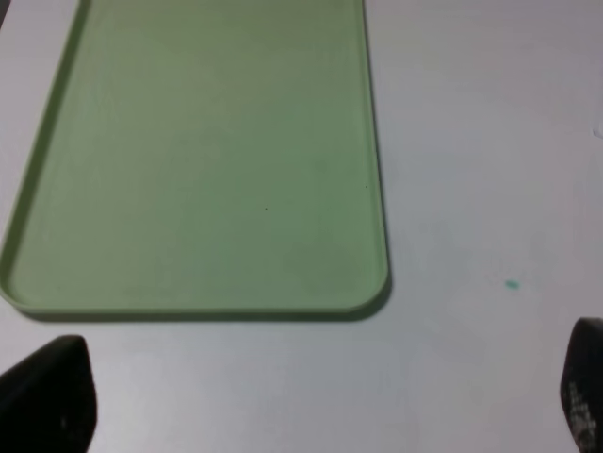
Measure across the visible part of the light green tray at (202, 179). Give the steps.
Physical span: about 25.3 cm
Opposite edges: (31, 157), (376, 157)
Span in pixels = 376 - 31 = 345 px
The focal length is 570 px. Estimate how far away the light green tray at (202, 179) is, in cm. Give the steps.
Depth = focal length * physical span / span in pixels = 570 * 25.3 / 345 = 41.8 cm
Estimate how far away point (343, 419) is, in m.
0.331
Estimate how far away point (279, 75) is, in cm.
48.2
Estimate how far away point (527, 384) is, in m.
0.346
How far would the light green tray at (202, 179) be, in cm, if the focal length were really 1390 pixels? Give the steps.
Depth = focal length * physical span / span in pixels = 1390 * 25.3 / 345 = 101.9 cm
